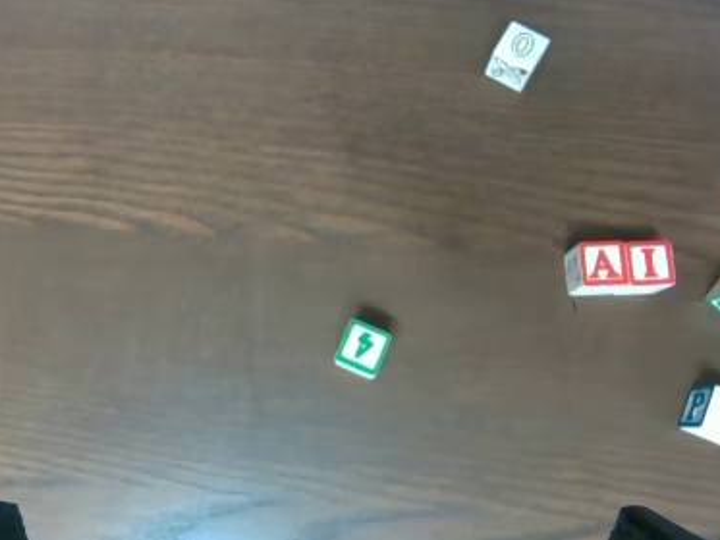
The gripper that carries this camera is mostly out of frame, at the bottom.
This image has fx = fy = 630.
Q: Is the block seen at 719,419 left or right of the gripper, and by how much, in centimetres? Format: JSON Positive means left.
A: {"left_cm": -25.5}
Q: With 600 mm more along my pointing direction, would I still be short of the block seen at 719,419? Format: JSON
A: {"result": false}
